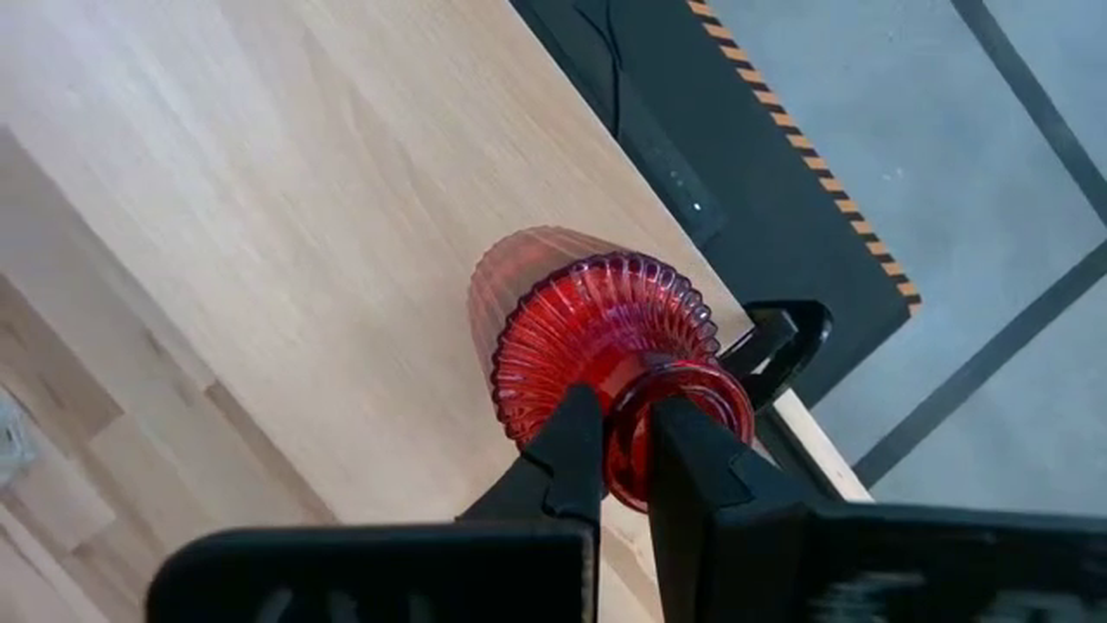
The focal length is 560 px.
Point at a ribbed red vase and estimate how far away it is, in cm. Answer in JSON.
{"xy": [590, 317], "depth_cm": 12.4}
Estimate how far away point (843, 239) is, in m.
1.328
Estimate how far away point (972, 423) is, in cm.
139.6
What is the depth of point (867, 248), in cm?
133.7
